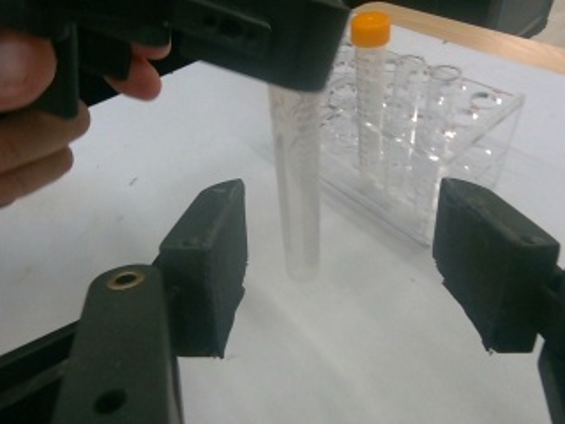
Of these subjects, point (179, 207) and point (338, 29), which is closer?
point (338, 29)

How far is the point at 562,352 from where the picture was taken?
0.063 m

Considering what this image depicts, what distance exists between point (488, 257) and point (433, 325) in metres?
0.145

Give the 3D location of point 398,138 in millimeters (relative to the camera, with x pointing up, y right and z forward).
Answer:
(42, 66, 213)

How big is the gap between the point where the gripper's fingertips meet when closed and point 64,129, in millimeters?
111

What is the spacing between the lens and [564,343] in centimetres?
6.3

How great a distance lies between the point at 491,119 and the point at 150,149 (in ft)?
0.920

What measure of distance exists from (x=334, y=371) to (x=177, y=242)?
0.151 metres

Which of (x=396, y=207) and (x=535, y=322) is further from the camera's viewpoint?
(x=396, y=207)

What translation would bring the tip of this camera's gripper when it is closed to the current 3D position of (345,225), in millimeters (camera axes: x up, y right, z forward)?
(-3, 25, 152)

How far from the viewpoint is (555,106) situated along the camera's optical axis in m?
0.317

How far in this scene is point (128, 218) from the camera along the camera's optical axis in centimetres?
30.0

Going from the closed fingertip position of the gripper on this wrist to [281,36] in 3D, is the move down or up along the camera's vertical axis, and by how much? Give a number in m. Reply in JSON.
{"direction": "up", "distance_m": 0.052}

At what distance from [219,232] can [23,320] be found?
23.2 centimetres

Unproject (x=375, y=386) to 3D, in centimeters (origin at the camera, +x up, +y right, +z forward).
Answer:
(-8.7, 4.6, 18.8)

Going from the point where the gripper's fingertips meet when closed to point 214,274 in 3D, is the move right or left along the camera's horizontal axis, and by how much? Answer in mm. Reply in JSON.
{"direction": "left", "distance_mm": 31}

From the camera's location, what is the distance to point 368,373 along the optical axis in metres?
0.193

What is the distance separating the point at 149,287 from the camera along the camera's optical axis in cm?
6.9

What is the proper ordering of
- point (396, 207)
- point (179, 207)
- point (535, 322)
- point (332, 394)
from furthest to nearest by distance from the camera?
point (179, 207)
point (396, 207)
point (332, 394)
point (535, 322)

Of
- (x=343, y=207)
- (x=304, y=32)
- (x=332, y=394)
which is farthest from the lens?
(x=343, y=207)

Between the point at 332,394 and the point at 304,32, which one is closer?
the point at 304,32

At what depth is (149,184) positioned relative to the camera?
1.062ft

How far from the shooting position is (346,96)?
0.794 ft

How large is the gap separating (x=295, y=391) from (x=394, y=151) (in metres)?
0.142

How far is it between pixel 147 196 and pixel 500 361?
0.875ft

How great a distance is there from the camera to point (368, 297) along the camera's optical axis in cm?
22.2

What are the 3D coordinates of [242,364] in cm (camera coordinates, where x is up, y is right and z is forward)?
(-8.2, -2.1, 20.7)
